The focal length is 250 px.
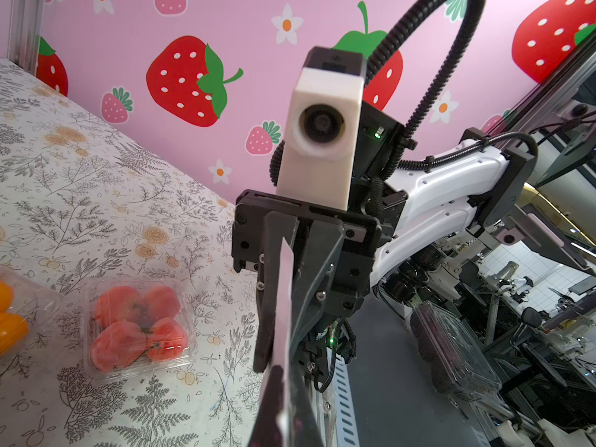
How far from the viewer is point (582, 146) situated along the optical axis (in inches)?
19.06

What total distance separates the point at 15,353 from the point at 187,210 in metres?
0.32

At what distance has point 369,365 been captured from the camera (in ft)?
1.46

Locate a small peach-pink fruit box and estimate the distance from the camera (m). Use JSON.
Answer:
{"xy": [138, 323], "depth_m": 0.236}

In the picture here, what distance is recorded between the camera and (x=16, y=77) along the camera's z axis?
1.614 feet

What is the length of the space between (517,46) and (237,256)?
2.206ft

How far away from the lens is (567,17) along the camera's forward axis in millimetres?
491

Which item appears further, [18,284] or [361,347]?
[361,347]

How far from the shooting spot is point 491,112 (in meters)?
0.56

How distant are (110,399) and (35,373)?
62 millimetres

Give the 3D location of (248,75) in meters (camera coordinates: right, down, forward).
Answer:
(-0.110, -0.303, 0.554)

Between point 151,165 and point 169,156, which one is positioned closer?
point 151,165

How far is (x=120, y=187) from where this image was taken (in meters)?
0.43

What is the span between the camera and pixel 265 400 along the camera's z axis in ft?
0.23

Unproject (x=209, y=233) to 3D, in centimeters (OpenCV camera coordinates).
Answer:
(-17.2, 1.9, 47.3)

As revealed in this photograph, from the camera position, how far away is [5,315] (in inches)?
7.38

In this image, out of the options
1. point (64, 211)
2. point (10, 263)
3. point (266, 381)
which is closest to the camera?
point (266, 381)

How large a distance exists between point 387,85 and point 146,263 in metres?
0.56
